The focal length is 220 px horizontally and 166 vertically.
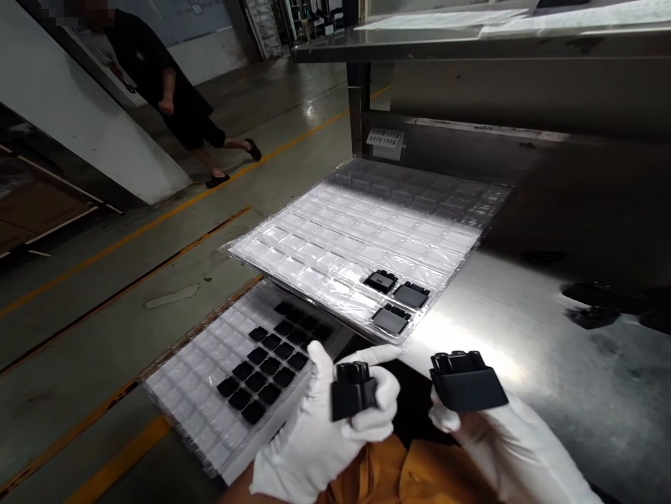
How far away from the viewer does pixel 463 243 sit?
47.1 cm

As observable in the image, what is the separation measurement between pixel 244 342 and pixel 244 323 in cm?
8.2

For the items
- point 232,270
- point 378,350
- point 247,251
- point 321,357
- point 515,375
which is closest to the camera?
point 321,357

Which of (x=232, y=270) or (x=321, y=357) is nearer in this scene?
(x=321, y=357)

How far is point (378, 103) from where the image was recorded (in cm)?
56.8

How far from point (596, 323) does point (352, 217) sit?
0.519 metres

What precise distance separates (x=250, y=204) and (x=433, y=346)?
1937 millimetres

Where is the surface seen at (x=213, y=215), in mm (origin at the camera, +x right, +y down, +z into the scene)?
(-1072, -425, 1891)

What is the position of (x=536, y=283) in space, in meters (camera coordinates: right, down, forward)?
(0.421, 0.088, 0.489)

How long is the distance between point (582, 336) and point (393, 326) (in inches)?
14.12

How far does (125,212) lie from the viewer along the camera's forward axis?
208.8 cm

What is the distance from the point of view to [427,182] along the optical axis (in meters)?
0.601

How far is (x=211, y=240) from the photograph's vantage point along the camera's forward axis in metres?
1.711

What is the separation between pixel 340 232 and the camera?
20.57 inches

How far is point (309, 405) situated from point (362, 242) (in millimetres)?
383

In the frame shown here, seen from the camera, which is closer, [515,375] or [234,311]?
[515,375]

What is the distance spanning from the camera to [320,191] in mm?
625

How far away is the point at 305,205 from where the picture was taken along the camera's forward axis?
1.951 ft

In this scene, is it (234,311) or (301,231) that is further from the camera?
(234,311)

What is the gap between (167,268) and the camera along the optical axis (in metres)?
1.664

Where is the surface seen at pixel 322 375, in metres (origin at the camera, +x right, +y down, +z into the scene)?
(-0.011, 0.138, 0.185)

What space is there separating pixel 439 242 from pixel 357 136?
0.477 m

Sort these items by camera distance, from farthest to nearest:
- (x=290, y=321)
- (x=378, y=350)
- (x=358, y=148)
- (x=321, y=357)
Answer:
(x=290, y=321)
(x=358, y=148)
(x=378, y=350)
(x=321, y=357)
